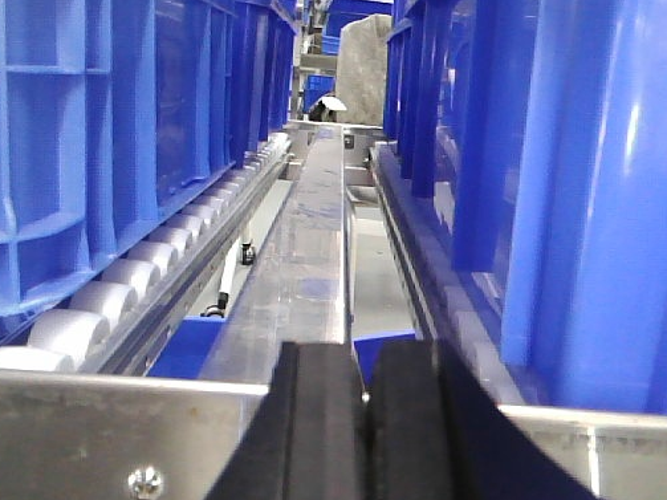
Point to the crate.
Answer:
(627, 135)

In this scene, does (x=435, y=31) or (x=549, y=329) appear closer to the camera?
(x=549, y=329)

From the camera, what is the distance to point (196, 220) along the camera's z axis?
45.8 cm

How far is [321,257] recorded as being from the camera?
300mm

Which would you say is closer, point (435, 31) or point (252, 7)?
point (435, 31)

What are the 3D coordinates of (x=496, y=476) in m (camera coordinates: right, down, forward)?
(0.018, 0.025, 0.075)

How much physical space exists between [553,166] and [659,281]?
4.8cm

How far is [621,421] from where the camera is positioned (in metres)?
0.179

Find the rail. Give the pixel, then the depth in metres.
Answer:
(85,454), 0.189 metres

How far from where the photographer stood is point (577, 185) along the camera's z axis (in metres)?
0.196

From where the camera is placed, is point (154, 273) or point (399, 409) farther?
point (154, 273)

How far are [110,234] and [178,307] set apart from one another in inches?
3.34

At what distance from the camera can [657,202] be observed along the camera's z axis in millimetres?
184

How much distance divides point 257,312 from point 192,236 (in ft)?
0.714

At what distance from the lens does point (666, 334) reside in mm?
193

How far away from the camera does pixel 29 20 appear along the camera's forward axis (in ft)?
0.752

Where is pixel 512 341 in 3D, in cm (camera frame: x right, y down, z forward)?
(6.5, 3.3, 23.9)

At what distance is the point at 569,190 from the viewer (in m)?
0.201

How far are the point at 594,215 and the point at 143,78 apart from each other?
241mm
